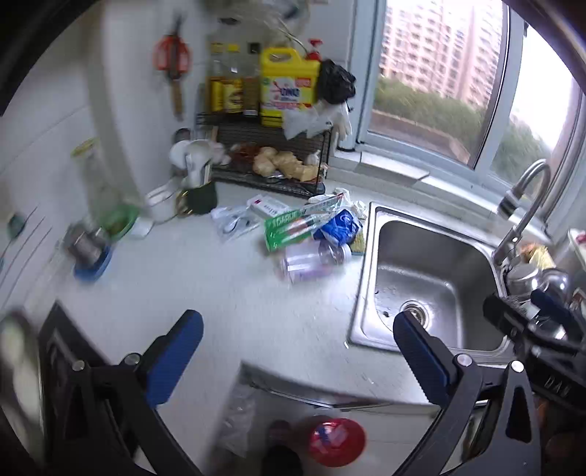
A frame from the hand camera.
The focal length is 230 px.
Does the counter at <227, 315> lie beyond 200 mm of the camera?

yep

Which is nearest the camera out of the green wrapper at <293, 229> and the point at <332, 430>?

the green wrapper at <293, 229>

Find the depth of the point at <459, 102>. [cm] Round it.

42 cm

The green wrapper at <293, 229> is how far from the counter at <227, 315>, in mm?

194 mm

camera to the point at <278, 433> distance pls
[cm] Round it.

70 cm

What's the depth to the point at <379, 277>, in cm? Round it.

62 cm

